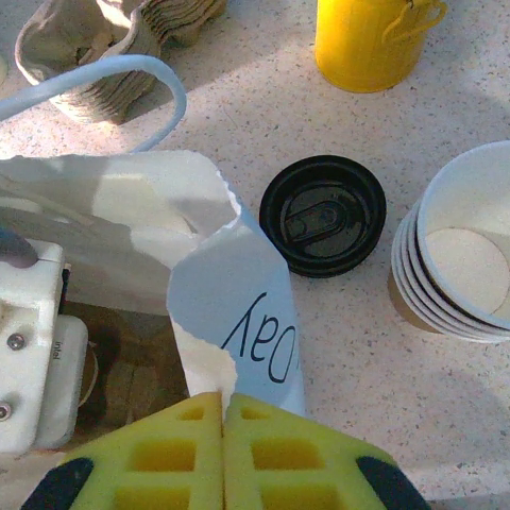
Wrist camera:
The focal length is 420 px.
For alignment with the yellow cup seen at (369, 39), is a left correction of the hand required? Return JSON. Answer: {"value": false}
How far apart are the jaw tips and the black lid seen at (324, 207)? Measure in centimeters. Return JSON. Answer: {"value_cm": 25.1}
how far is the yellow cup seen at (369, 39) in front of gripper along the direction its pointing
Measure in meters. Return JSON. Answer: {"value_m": 0.280}
